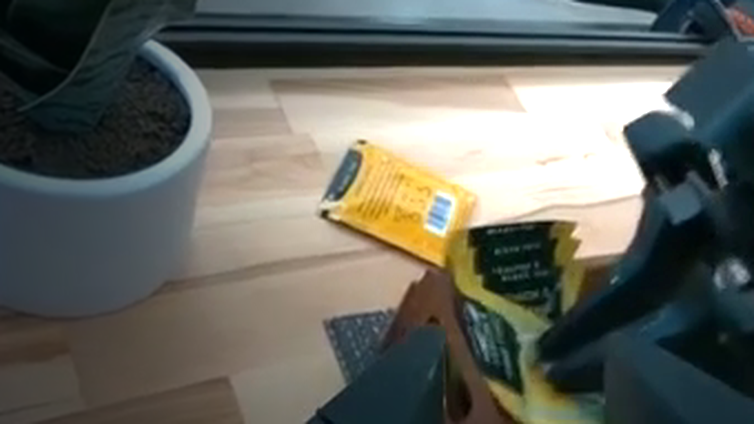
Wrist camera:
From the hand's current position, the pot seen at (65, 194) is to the left.
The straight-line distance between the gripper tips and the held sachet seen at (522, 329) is 18 cm.
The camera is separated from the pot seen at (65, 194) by 23 cm.
